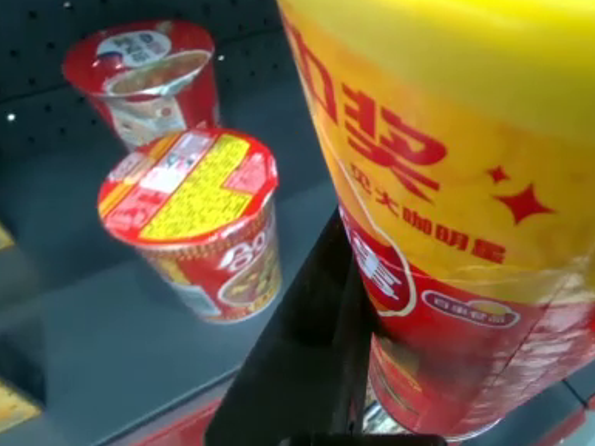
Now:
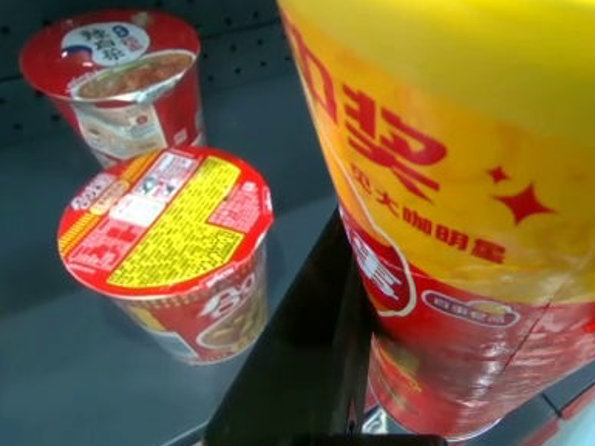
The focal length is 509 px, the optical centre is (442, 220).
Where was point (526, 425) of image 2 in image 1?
[550, 415]
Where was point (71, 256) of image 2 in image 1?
[109, 217]
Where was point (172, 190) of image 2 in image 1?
[191, 163]
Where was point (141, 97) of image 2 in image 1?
[164, 91]
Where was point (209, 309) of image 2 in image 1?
[226, 262]
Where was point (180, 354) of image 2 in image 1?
[204, 312]
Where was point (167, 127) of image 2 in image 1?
[187, 115]
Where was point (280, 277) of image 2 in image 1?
[290, 251]
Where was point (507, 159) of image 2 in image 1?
on the gripper
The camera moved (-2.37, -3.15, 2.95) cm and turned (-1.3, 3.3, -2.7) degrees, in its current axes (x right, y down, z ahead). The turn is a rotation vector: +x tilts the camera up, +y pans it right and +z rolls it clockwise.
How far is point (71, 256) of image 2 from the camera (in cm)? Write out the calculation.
In image 1: (109, 217)
Lens distortion: small
Without the rotation = (109, 217) rotated by (1.3, -3.3, 2.7) degrees = (66, 188)
Shift in y = 188 - 256 = -68 px
Pixels from centre = 188 - 220 = -32 px
Depth = (focal length * move down - pixels from centre * move ahead) / shift = (509 * (-3.15) - (-32) * 2.95) / (-68) = (-1603.35 - (-94.4)) / (-68) = -1508.95 / (-68) = 22.2 cm
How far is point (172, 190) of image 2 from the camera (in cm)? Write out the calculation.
In image 1: (191, 163)
Lens distortion: small
Without the rotation = (191, 163) rotated by (1.3, -3.3, 2.7) degrees = (156, 136)
Shift in y = 136 - 190 = -54 px
Pixels from centre = 136 - 220 = -84 px
Depth = (focal length * move down - pixels from centre * move ahead) / shift = (509 * (-3.15) - (-84) * 2.95) / (-54) = (-1603.35 - (-247.8)) / (-54) = -1355.55 / (-54) = 25.1 cm
